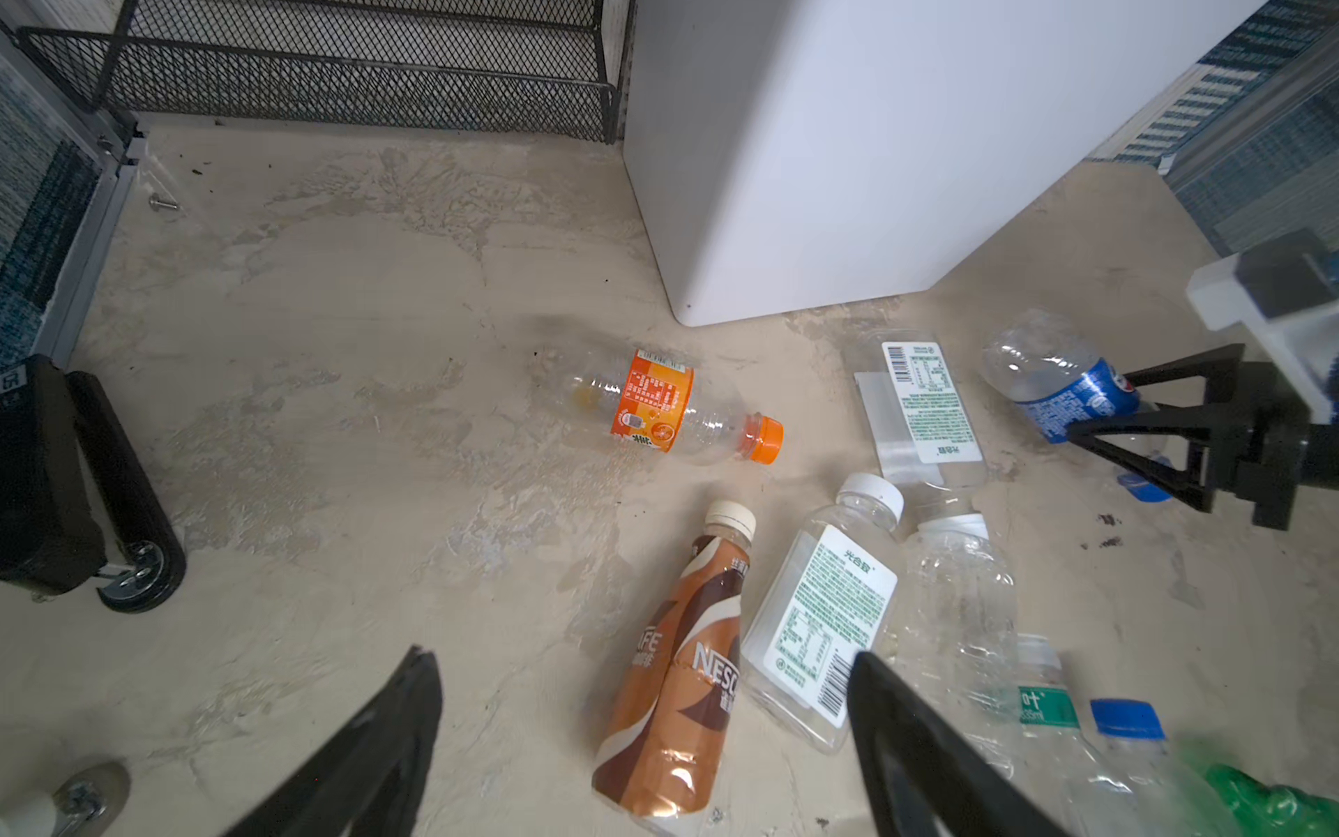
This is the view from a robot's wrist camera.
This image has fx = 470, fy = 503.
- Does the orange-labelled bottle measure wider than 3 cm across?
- Yep.
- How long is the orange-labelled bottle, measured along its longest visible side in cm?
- 18.6 cm.
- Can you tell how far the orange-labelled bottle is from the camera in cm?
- 29.2 cm.
